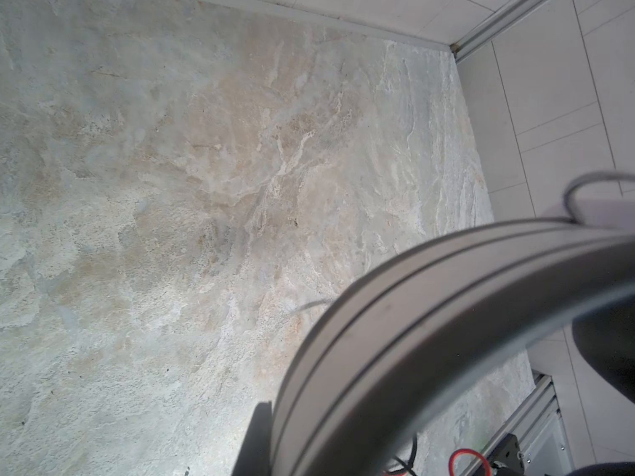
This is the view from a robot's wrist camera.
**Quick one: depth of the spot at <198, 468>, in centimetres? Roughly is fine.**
25 cm

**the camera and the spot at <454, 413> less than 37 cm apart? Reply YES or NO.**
NO

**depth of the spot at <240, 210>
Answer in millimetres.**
324 mm

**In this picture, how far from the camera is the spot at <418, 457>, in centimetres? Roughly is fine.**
43 cm

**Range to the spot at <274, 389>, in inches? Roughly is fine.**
12 in

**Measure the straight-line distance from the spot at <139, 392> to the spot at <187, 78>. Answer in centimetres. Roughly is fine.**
31 cm

